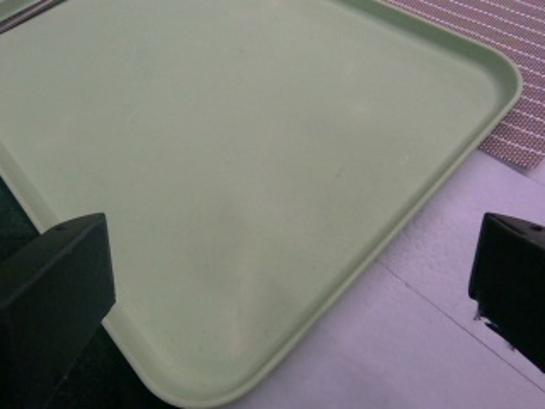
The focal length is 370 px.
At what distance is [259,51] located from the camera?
26.7 cm

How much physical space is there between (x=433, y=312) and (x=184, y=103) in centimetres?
19.3

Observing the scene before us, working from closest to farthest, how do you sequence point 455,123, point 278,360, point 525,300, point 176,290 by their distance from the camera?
1. point 525,300
2. point 278,360
3. point 176,290
4. point 455,123

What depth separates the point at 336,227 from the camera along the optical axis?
7.59 inches

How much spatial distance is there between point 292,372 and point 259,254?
5.7 centimetres

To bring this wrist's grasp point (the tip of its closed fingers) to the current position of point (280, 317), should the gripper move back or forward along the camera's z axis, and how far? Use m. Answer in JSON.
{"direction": "forward", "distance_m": 0.059}

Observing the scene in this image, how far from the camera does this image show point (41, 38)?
0.300 meters

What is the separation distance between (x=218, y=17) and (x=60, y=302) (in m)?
0.280

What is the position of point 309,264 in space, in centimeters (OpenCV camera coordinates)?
(1.8, 3.0, 18.4)

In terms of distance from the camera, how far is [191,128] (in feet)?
0.773

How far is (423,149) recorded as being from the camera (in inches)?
8.36

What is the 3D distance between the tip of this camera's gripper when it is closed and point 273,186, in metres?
0.097

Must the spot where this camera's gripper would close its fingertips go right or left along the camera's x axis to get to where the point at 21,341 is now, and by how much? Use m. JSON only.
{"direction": "left", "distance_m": 0.045}

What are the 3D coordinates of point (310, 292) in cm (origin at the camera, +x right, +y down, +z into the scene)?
(1.8, 4.2, 17.7)

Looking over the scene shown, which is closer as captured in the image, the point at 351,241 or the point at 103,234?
the point at 103,234

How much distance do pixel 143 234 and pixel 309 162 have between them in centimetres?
10.1

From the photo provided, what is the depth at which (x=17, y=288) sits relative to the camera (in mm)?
58

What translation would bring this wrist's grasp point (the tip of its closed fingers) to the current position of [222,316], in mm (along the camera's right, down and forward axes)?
(-28, 46, 61)

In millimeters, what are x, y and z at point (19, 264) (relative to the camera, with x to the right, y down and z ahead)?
(-47, 11, 66)

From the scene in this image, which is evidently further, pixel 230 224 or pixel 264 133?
pixel 264 133

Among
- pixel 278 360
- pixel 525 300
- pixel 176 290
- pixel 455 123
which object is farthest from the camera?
pixel 455 123

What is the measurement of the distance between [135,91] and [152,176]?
79 mm

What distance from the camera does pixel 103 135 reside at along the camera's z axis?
239mm

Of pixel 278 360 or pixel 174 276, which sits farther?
pixel 174 276

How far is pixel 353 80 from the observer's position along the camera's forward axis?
9.60 inches

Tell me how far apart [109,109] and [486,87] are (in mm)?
243

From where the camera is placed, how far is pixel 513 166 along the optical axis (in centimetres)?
20.6
